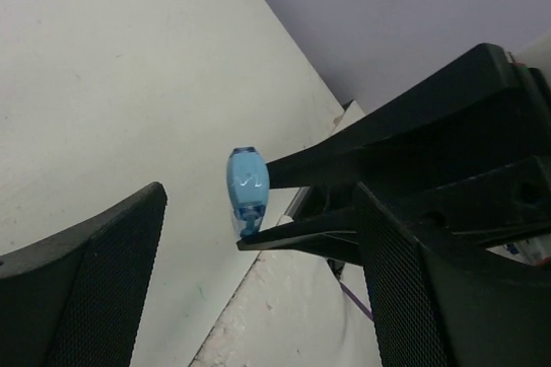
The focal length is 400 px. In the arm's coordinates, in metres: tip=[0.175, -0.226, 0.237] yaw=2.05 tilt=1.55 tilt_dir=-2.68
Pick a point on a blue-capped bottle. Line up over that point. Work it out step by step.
Blue-capped bottle: at (248, 178)
Spot straight below the gripper: (38, 331)
Offset right in the picture ≈ -0.002 m
Offset up in the picture ≈ 0.013 m
Picture right, in the arm's axes = (cos(yaw), sin(yaw)) = (cos(2.05), sin(2.05)) = (-0.461, 0.887)
Picture up, in the arm's axes = (-sin(yaw), cos(yaw)) = (-0.887, -0.461)
Move = offset right · picture right + offset up · picture up = -0.002 · (-0.461, 0.887) + 0.013 · (-0.887, -0.461) = (-0.011, -0.008) m
Goal = tip + move = (0.175, -0.226) + (-0.011, -0.008) = (0.164, -0.234) m
Distance to move = √((-0.011)² + (-0.008)²) = 0.014 m
Lined up before moving (within 0.02 m)? 0.014 < 0.02, so yes
